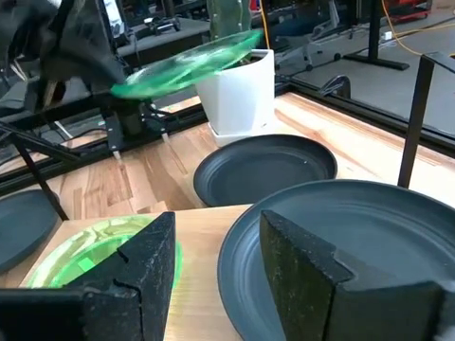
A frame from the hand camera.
Query: Along the gripper's pointing direction, would the translucent green plate seen at (94,242) lie beyond a 16 cm advance?
A) Yes B) No
Result: A
Query: how far the black plate seen at (264,164) from gripper fingers
A) 57.5 cm B) 39.0 cm
Result: B
Query: Alignment to the translucent green plate seen at (94,242), two components please: lateral and vertical.
A) 12.0 cm right / 14.4 cm down B) 12.0 cm left / 14.4 cm down C) 12.0 cm left / 14.4 cm up D) 12.0 cm right / 14.4 cm up
Result: B
